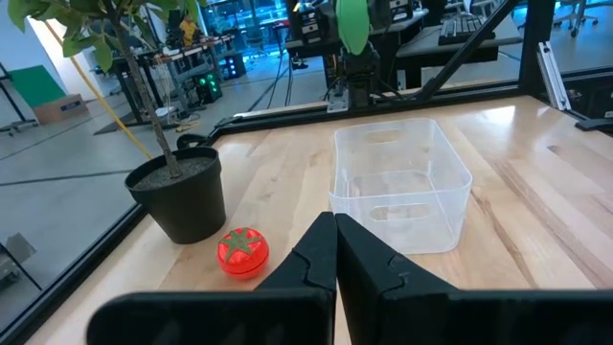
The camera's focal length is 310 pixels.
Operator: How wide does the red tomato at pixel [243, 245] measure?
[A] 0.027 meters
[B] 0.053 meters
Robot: B
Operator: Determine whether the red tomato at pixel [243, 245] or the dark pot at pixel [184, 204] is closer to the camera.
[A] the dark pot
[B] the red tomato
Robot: B
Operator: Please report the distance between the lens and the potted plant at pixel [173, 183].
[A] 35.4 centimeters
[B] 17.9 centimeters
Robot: A
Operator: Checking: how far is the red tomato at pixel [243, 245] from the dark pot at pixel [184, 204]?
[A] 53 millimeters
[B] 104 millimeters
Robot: B
